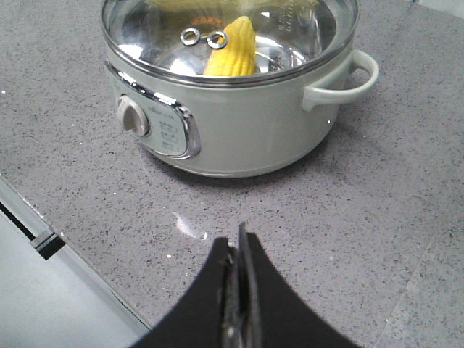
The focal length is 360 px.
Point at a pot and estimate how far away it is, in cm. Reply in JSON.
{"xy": [249, 123], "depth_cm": 29.9}
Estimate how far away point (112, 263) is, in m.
0.33
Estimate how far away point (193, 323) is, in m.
0.07
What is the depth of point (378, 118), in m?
0.44
